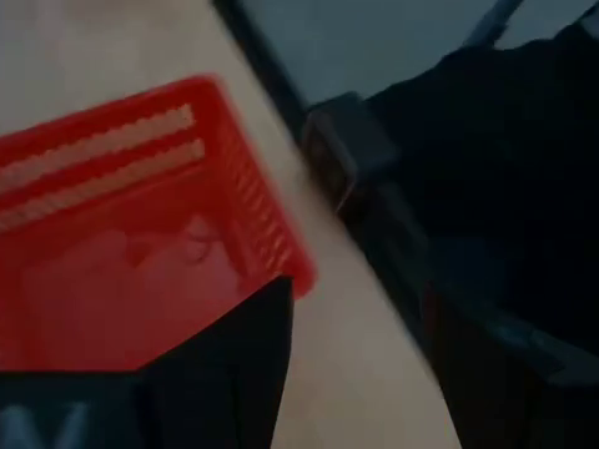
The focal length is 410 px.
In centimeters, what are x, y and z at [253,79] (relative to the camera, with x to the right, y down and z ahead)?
(-2.9, -9.4, 26.5)

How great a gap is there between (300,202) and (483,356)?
0.17 metres

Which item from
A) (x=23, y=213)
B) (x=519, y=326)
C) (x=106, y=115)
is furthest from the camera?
(x=23, y=213)

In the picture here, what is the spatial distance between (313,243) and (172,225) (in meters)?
0.08

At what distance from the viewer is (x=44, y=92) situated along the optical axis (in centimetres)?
25.3

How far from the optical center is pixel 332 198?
21.7 centimetres

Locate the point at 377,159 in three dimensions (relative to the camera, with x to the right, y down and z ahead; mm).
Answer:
(36, -30, 182)

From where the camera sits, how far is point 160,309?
8.26 inches

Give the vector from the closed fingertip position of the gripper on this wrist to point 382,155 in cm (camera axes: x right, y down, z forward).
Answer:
(2.0, -5.2, 7.4)

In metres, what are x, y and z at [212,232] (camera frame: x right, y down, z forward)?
(-0.047, 0.004, 0.225)

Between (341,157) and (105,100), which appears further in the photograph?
(105,100)

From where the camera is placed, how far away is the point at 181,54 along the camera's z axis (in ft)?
0.88

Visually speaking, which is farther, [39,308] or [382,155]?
[39,308]

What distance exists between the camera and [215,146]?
0.726 feet

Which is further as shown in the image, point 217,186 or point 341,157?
point 217,186

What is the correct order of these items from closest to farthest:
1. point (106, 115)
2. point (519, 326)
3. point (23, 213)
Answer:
point (519, 326)
point (106, 115)
point (23, 213)

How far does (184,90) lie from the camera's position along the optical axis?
19.0 centimetres

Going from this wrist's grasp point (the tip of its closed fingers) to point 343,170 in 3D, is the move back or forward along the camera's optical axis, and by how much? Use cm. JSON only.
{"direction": "forward", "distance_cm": 8.4}

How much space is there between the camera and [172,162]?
0.22m

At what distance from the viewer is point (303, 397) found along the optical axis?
0.652ft

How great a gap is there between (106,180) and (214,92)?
2.85 inches

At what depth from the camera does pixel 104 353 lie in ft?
0.66

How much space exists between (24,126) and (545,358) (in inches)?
11.03

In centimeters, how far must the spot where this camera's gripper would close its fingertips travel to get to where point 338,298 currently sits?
11.1

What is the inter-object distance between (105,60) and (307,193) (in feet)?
0.51

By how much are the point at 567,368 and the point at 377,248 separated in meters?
0.17

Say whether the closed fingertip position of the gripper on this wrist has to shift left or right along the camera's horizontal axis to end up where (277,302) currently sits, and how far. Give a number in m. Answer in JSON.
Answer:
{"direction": "left", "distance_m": 0.022}
